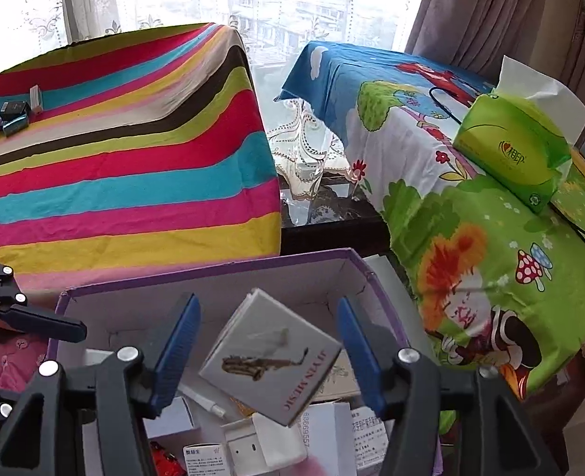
> Q: distance between the green tissue pack at (514, 155) and the spot at (340, 44)? Reply in plain English.
They're about 47.2 centimeters apart.
> Q: distance between the spot at (341, 429) and the cartoon tablecloth at (429, 230)? Reply in plain English.
They're about 21.9 centimeters apart.
> Q: distance between the purple box at (195, 280) and the spot at (90, 76)? Reply in plain English.
They're about 61.8 centimeters apart.
> Q: distance between the spot at (151, 165) and the spot at (333, 200)? Reply in plain English.
They're about 80.3 centimeters apart.
> Q: distance between the spot at (75, 31) and the spot at (324, 306)? Reply in plain English.
They're about 83.9 centimeters apart.
